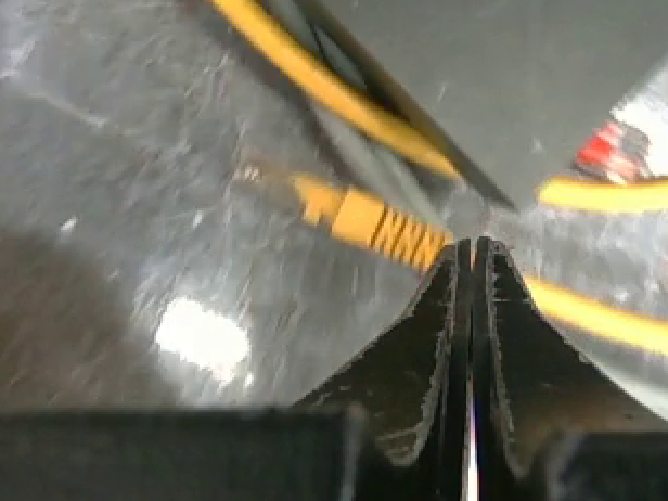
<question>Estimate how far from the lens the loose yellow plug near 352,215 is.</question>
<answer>0.164 m</answer>
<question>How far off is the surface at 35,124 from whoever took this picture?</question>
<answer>0.186 m</answer>
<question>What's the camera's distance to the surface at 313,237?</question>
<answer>0.191 m</answer>
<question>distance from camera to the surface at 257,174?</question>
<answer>0.188 m</answer>
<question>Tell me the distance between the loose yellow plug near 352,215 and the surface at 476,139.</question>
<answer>0.029 m</answer>
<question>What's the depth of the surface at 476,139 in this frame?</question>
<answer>0.148 m</answer>
